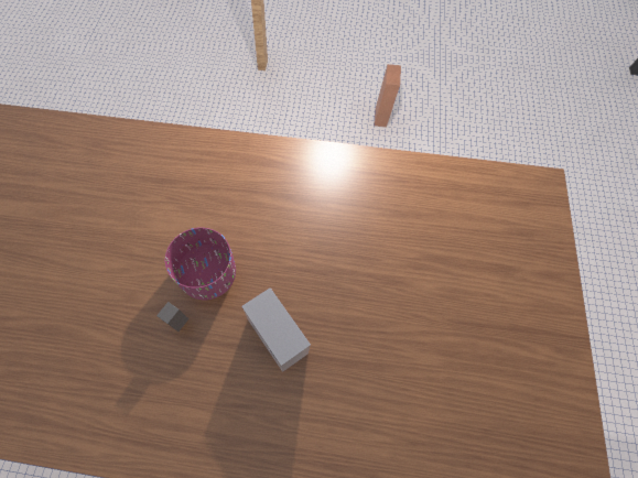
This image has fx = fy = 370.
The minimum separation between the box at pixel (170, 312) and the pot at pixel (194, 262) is 3.7cm.
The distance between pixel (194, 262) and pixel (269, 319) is 23.9cm.
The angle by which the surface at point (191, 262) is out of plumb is 90°.
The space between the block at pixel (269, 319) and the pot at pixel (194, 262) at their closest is 7.4cm.
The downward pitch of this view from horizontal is 64°.
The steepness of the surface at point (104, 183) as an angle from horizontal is 0°.
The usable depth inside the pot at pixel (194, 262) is 7.4cm.
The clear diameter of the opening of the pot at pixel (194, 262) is 12.3cm.
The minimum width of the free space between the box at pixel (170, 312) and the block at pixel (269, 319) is 11.9cm.
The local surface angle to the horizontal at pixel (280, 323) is 0°.
